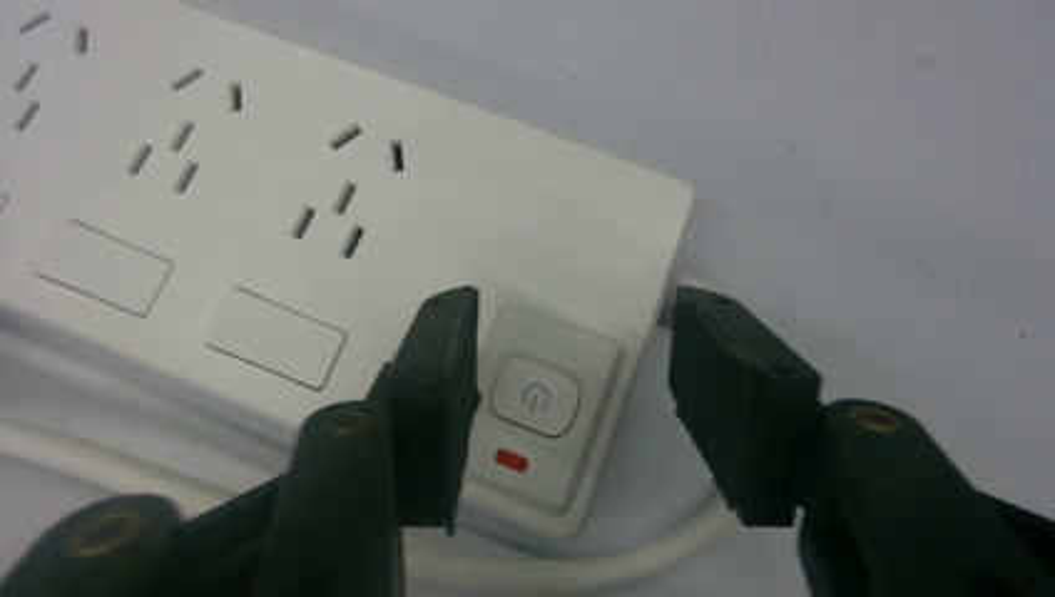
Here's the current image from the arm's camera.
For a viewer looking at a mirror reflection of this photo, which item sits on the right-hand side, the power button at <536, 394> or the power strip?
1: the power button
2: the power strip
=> 2: the power strip
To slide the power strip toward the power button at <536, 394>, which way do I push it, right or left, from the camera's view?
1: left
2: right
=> 2: right
